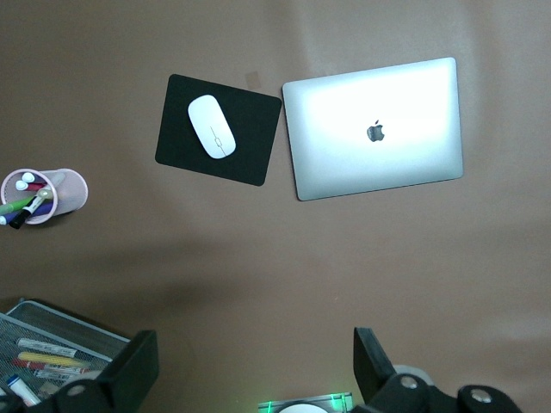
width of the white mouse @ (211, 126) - 5.6 centimetres.
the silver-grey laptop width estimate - 20.9 centimetres.
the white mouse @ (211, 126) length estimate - 11.3 centimetres.
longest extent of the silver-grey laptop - 30.2 centimetres.
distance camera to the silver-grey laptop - 59.3 centimetres.
